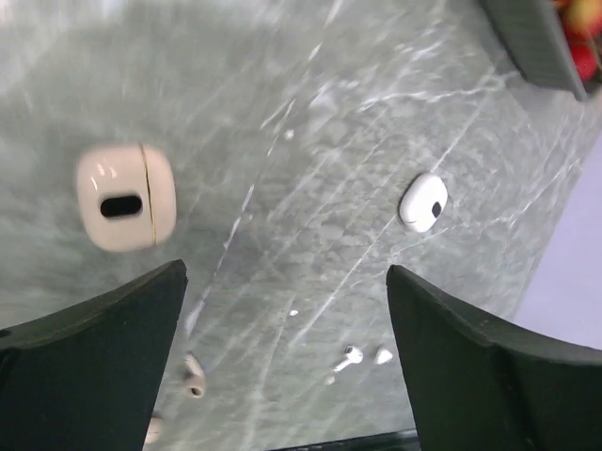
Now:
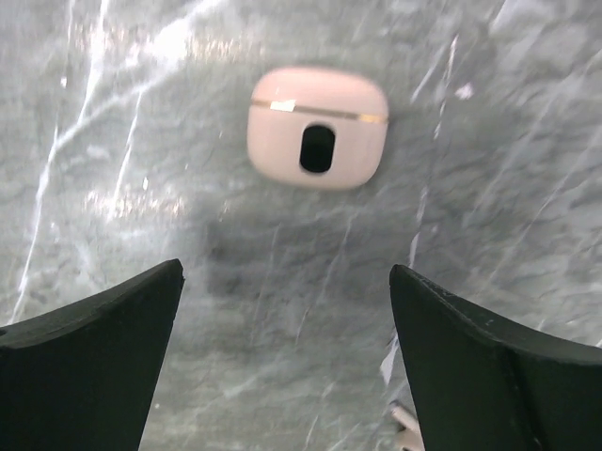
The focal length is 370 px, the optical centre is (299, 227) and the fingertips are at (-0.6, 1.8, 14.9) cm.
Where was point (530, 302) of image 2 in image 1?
[290, 282]
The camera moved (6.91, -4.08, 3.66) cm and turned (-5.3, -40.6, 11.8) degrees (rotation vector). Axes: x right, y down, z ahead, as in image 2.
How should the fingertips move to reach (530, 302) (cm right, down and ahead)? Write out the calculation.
Match in image 1: (290, 282)
Lens distortion: small
Without the rotation = (290, 282) rotated by (5.3, 40.6, -11.8) degrees = (610, 225)
Disparity in x = 610 - 530 = 80 px
Pixels from centre = 610 - 299 = 311 px
Depth = (focal length * move right - pixels from centre * move ahead) / disparity = (370 * 6.91 - 311 * 3.66) / 80 = (2556.7 - 1138.26) / 80 = 1418.44 / 80 = 17.7 cm
Right of the camera = (x - centre x) * depth / focal length = (530 - 299) * 17.7 / 370 = 11.1 cm
Down from the camera = (y - centre y) * depth / focal length = (302 - 227) * 17.7 / 370 = 3.6 cm
Offset = (right, down, depth) - fingertips = (11.1, 3.6, 17.7) - (-0.6, 1.8, 14.9) = (11.7, 1.8, 2.8) cm
Is that point where the fingertips would close? no
